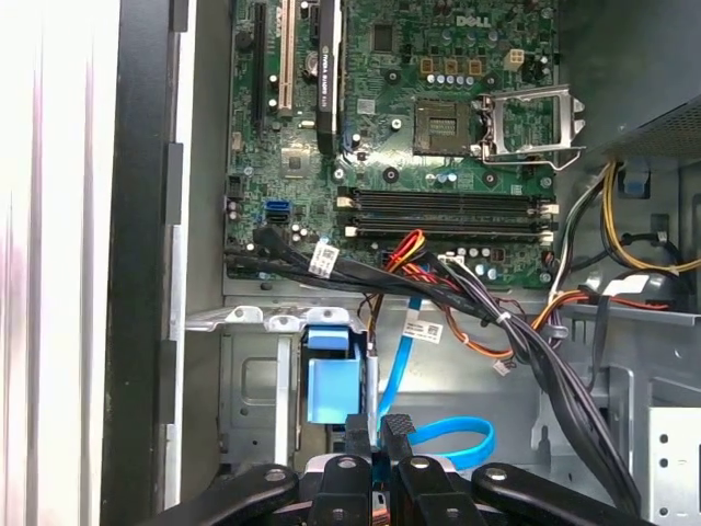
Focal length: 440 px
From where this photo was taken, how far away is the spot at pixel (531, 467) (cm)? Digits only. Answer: 33.7
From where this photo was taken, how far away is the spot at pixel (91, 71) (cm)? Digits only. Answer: 33.3
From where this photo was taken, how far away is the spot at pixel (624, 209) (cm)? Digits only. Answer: 33.9
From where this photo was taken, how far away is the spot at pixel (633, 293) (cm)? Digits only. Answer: 24.1
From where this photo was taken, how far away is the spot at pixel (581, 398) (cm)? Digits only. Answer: 23.5
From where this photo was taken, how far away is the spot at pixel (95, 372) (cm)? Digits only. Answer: 33.1
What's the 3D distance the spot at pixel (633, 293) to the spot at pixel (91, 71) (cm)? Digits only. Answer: 40.6
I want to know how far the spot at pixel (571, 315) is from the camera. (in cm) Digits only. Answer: 29.2
